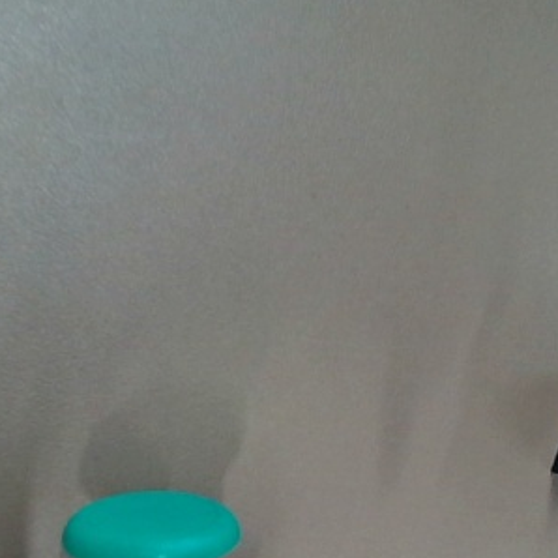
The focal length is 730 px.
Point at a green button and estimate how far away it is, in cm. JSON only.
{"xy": [145, 532], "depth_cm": 15.1}
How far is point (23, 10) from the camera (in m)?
0.159
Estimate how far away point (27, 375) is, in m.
0.166
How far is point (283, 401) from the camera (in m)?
0.186
